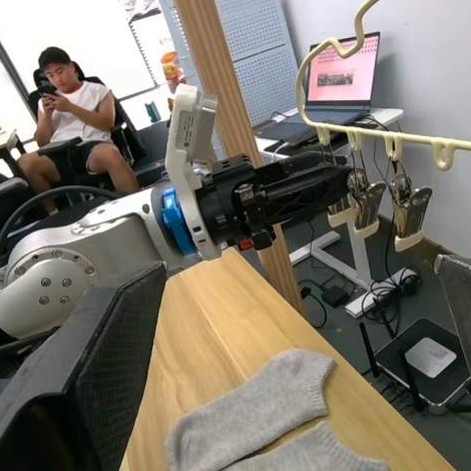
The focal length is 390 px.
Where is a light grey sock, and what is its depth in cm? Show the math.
Position in the image: (282, 398)
Endpoints: (166, 456), (331, 368)
Span in pixels = sqrt((331 - 166)^2 + (456 - 368)^2) = 187 px
Actual span ≈ 18.3 cm
Distance from the camera = focal length * actual span / span in pixels = 390 * 18.3 / 187 = 38.2 cm
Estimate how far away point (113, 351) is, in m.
0.070
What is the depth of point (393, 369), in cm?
102.1
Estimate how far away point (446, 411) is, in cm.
94.2
